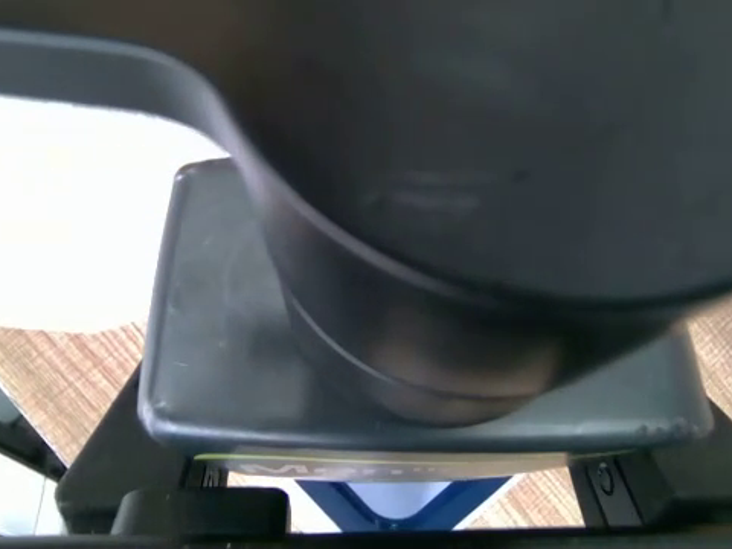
- depth reading for the point at (52, 116) (inches): 8
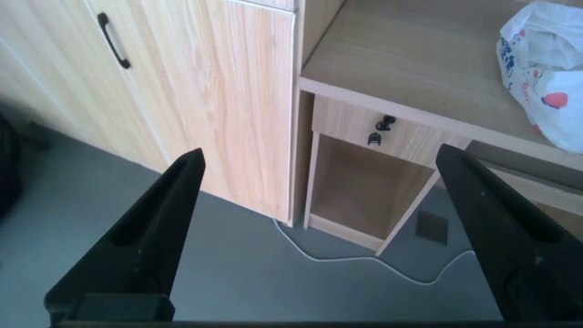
- depth reading for the point at (434, 198) (inches): 45
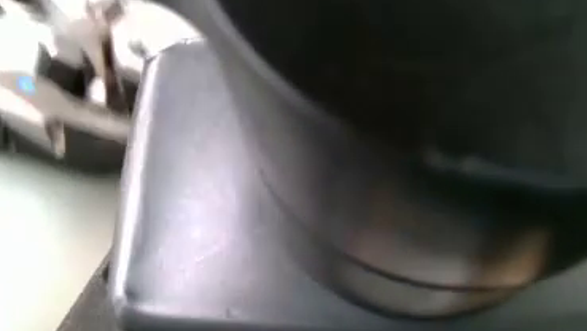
- depth reading for the point at (3, 105) (inches): 53
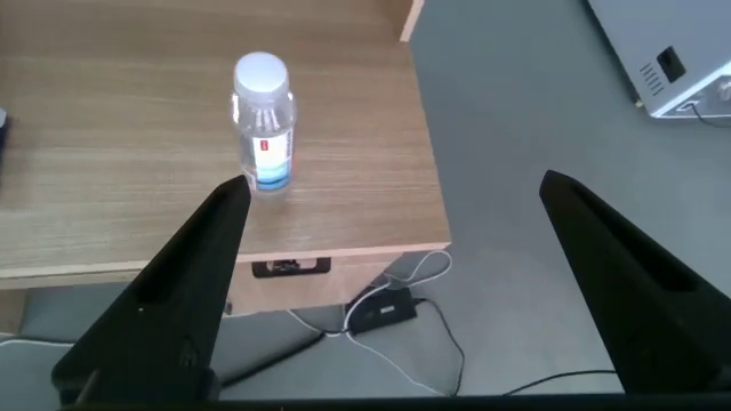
- depth reading for the point at (181, 72) (inches): 19
